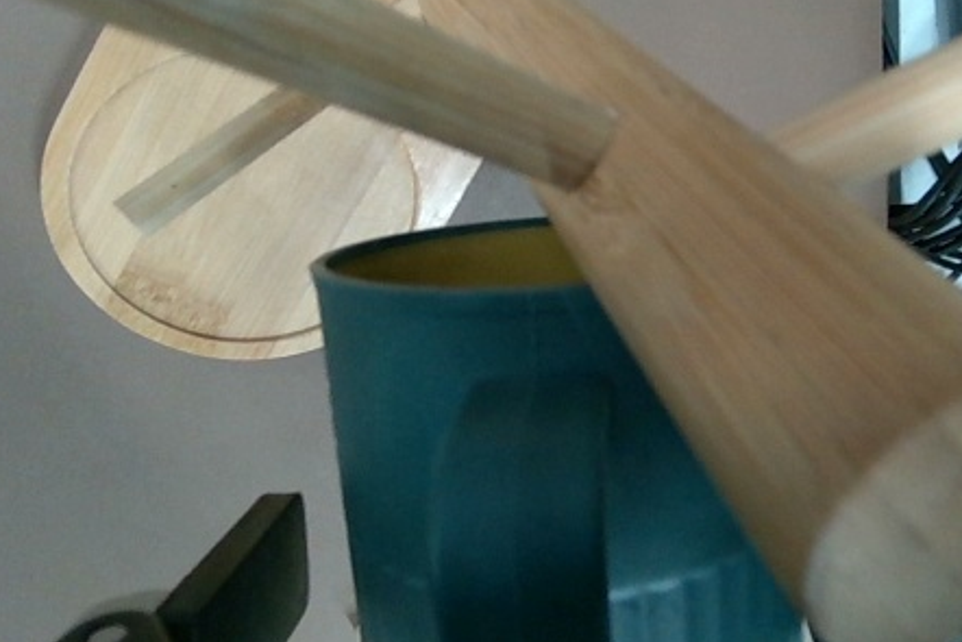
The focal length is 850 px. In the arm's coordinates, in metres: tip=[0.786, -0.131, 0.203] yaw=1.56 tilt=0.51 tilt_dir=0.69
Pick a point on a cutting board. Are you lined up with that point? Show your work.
Cutting board: pixel (205, 281)
Spot straight below the gripper: (409, 175)
Error right in the image ≈ -0.082 m
Error up in the image ≈ -0.032 m
Image right, in the arm's axes = (cos(yaw), sin(yaw)) = (cos(1.56), sin(1.56)) = (0.011, 1.000)
Image up, in the arm's axes = (-sin(yaw), cos(yaw)) = (-1.000, 0.011)
Move = error right × image right + error up × image up = -0.082 × (0.011, 1.000) + (-0.032) × (-1.000, 0.011) = (0.031, -0.082) m
New position = tip + move = (0.786, -0.131) + (0.031, -0.082) = (0.817, -0.213) m
Length of the move = √(0.031² + (-0.082)²) = 0.088 m
Lined up (within 0.02 m)? 0.088 ≥ 0.02, so no
